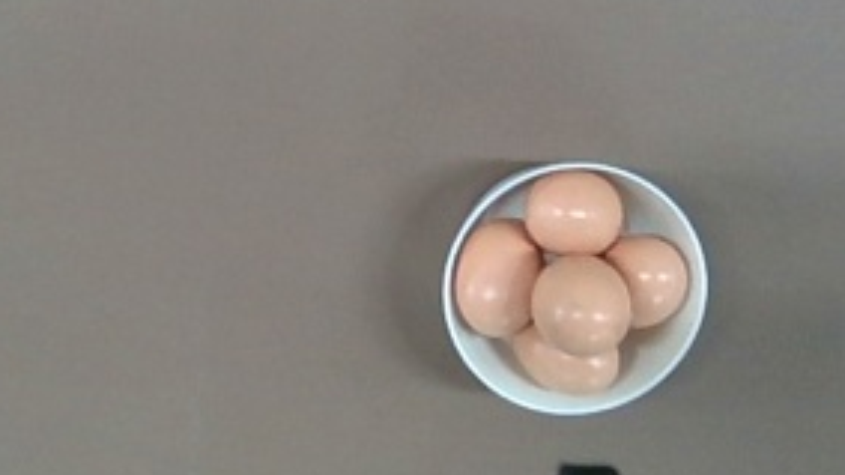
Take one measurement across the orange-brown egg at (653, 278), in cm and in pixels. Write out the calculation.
Real size ≈ 3.8 cm
Opposite edges: (636, 236), (669, 316)
Size in pixels = √((669 - 636)² + (316 - 236)²) = 87 px
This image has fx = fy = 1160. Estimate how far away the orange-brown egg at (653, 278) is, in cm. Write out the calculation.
Depth = focal length × real size / size in pixels = 1160 × 3.8 / 87 = 50.7 cm
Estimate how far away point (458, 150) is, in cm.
55.4
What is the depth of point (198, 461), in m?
0.580
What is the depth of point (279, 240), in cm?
56.2
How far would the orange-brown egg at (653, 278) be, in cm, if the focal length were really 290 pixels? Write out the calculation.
Depth = focal length × real size / size in pixels = 290 × 3.8 / 87 = 12.7 cm
